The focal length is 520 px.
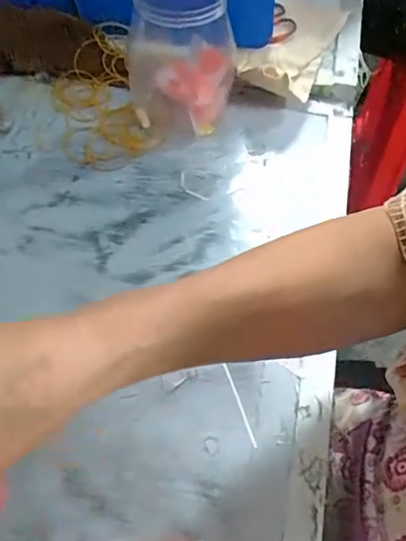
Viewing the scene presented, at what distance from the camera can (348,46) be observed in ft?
1.910

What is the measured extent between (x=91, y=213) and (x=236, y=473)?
0.266 m

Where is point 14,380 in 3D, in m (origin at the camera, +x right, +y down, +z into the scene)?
(-0.074, 0.043, 0.206)

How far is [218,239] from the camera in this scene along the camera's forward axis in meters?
0.464

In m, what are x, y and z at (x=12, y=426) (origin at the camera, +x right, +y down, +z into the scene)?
(-0.075, 0.061, 0.205)

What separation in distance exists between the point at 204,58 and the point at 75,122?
5.81 inches

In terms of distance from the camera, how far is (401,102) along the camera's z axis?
840 millimetres

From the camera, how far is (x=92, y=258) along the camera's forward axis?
1.511 ft

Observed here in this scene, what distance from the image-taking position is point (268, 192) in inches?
19.59

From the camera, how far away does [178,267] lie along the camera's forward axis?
1.482ft

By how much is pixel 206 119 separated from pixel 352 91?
16.9cm

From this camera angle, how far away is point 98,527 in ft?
1.146

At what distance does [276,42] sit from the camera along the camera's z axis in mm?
567

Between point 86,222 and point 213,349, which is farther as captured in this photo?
point 86,222

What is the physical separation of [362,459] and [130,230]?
0.271 metres

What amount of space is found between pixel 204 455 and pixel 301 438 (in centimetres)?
7.1

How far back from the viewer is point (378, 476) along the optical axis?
345 millimetres

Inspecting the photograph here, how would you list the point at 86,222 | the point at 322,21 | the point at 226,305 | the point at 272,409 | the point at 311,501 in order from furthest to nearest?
the point at 322,21 > the point at 86,222 > the point at 272,409 > the point at 311,501 > the point at 226,305

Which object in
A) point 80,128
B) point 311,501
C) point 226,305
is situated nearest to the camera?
point 226,305

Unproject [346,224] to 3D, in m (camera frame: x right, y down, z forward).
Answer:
(0.084, -0.027, 0.304)

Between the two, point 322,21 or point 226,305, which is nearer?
point 226,305

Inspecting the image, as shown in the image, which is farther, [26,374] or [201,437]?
[201,437]

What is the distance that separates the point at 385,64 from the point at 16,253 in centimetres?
61.7
